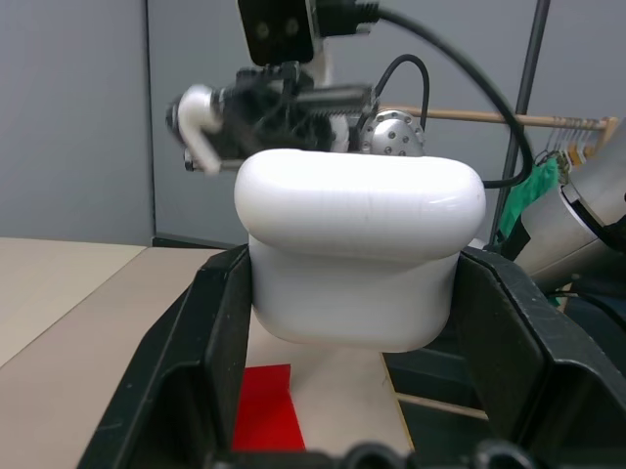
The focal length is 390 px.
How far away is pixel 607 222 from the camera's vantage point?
0.849 ft

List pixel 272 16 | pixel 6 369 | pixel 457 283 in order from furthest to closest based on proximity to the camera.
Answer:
pixel 6 369, pixel 272 16, pixel 457 283

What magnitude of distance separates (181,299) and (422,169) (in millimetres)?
54

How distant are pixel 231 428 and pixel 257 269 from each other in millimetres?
35

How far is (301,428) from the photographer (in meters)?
0.30

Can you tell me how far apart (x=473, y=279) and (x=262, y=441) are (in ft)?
0.87

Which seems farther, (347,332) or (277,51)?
(277,51)

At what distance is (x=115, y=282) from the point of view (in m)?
0.56

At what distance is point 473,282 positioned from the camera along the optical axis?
0.272 ft

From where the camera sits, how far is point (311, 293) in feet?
0.30

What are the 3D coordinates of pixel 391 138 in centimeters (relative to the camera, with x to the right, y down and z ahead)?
(5.5, -6.8, 26.7)

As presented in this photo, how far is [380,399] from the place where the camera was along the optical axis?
0.34 m

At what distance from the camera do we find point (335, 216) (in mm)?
76

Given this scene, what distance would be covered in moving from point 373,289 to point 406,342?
0.02 meters

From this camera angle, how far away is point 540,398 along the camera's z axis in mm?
61

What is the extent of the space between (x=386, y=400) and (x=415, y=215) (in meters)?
0.31

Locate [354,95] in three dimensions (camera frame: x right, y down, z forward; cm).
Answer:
(1.8, -6.2, 16.7)

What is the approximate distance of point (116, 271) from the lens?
59.8cm

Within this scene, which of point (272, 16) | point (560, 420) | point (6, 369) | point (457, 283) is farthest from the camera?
point (6, 369)

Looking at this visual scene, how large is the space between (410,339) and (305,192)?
0.04 metres

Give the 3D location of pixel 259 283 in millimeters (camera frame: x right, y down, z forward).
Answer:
(-13, 12, 94)

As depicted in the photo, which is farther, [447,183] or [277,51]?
[277,51]

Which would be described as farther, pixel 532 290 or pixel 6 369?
pixel 6 369
